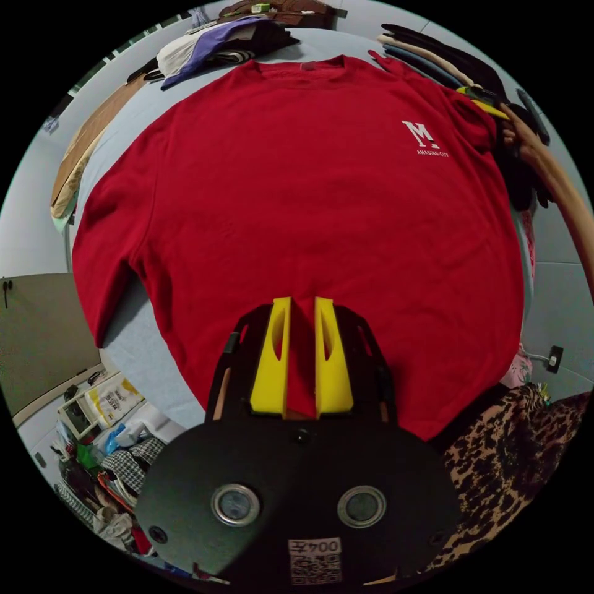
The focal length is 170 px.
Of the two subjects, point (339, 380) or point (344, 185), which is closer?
point (339, 380)

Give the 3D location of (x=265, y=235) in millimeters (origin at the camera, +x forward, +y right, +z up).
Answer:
(159, -33, 65)

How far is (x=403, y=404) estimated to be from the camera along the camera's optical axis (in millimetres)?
191

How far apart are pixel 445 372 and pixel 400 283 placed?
0.16 meters

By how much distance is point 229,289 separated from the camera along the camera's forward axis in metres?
0.16

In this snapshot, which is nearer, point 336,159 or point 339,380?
point 339,380

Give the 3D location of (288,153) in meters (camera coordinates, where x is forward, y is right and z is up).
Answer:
(0.148, -0.013, 0.162)

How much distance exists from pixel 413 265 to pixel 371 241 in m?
0.06

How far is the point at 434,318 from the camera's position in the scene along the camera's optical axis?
177 millimetres

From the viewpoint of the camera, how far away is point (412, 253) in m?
0.17

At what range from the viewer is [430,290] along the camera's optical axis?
173 mm

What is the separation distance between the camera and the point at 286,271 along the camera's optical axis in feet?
0.54

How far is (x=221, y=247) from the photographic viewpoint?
158mm

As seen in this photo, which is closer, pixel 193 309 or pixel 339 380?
pixel 339 380

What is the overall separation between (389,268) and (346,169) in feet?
0.39

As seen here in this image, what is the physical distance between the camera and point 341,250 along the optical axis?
164 millimetres

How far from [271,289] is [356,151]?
18.9cm

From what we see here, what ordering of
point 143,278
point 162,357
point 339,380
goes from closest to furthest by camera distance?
point 339,380 → point 143,278 → point 162,357

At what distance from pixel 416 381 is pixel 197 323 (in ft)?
0.91

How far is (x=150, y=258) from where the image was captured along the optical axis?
14.8 centimetres

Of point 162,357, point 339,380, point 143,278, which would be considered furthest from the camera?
point 162,357

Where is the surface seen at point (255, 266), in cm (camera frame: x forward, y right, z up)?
(16.3, -4.2, 3.5)

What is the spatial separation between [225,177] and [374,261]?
0.597 feet
